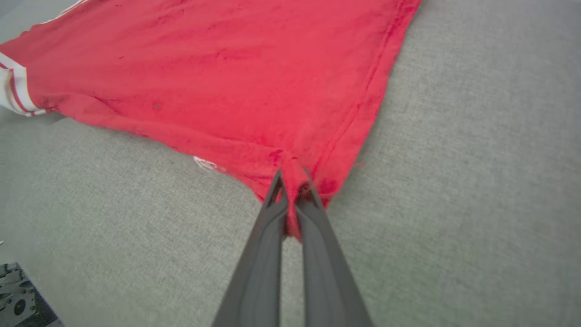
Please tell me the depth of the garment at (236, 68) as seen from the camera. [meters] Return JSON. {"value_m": 0.192}
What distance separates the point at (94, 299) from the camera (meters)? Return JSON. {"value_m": 0.152}
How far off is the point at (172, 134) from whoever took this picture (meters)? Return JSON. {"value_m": 0.170}
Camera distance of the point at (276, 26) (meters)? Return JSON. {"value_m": 0.205}
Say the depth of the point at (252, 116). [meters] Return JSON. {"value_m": 0.170}
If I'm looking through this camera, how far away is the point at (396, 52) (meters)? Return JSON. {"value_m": 0.174}
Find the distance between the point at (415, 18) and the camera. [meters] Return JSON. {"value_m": 0.200}
